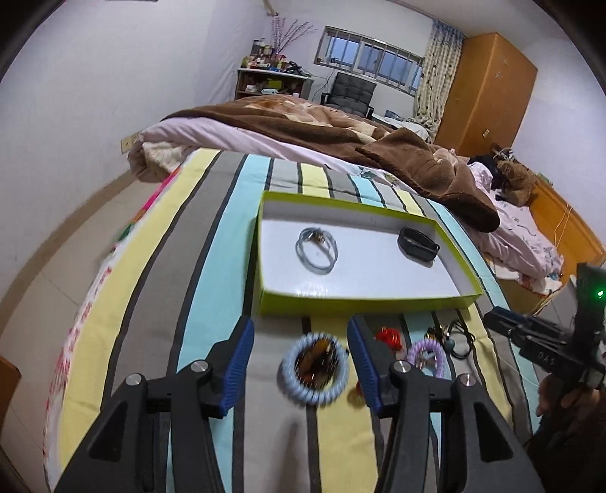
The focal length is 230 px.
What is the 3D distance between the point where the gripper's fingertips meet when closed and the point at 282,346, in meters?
0.056

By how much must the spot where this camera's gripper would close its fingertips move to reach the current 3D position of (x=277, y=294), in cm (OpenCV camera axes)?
(-1.6, -1.1, 3.8)

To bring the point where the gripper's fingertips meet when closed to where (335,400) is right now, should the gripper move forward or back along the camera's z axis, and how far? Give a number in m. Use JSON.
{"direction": "forward", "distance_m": 0.021}

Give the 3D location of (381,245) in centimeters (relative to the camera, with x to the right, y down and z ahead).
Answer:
(11.0, -2.1, 29.5)

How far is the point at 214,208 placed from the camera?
27.5 centimetres

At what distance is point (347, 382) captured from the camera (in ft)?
0.537

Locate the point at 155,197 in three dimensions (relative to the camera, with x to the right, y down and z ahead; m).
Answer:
(-0.196, -0.088, 0.266)

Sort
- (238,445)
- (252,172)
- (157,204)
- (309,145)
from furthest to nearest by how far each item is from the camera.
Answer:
1. (309,145)
2. (252,172)
3. (157,204)
4. (238,445)

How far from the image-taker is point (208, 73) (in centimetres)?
132.4

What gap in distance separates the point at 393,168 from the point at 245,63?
2.214 metres

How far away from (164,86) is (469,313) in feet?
5.806

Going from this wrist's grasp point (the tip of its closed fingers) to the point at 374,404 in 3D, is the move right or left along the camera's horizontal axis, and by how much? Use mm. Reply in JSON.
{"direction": "right", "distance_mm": 25}

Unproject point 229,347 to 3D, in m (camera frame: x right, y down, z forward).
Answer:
(-0.028, 0.035, 0.087)

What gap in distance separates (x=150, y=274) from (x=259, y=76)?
2.663 meters

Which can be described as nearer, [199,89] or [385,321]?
[385,321]

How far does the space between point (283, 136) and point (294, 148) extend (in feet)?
0.403

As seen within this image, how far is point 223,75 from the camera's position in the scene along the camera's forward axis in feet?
5.036

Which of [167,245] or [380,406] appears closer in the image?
[380,406]

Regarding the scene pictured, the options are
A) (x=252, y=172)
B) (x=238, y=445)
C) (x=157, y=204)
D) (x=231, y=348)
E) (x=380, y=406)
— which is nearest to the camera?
(x=380, y=406)

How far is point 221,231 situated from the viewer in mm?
249

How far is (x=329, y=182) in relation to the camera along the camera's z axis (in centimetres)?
38.3

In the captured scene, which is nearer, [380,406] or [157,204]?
[380,406]

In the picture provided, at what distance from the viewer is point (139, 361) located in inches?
5.19

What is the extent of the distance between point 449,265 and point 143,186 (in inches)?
59.24

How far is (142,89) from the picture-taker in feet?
2.704

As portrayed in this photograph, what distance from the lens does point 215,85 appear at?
1519mm

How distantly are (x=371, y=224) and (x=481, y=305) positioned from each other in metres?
0.212
